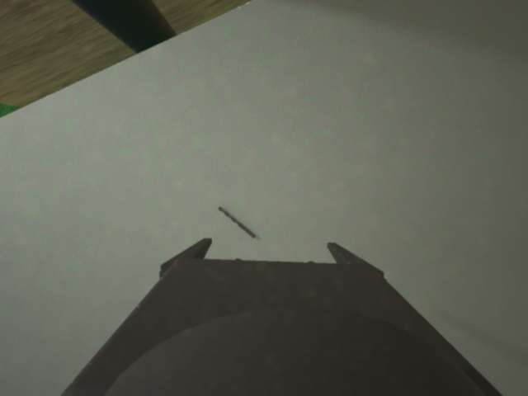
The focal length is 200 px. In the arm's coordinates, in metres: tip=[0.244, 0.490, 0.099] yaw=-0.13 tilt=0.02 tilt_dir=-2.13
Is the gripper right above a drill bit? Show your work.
Drill bit: at (238, 223)
Spot straight below the gripper: (267, 205)
Gap right in the image ≈ -0.035 m
Gap up in the image ≈ -0.024 m
Image right, in the arm's axes = (cos(yaw), sin(yaw)) = (cos(-0.13), sin(-0.13)) = (0.992, -0.130)
Image up, in the arm's axes = (-sin(yaw), cos(yaw)) = (0.130, 0.992)
Move = gap right × image right + gap up × image up = -0.035 × (0.992, -0.130) + (-0.024) × (0.130, 0.992) = (-0.038, -0.019) m
Target = tip + move = (0.244, 0.490) + (-0.038, -0.019) = (0.206, 0.471) m
Distance to move = √((-0.038)² + (-0.019)²) = 0.042 m
Lined up (within 0.02 m)? 0.042 ≥ 0.02, so no
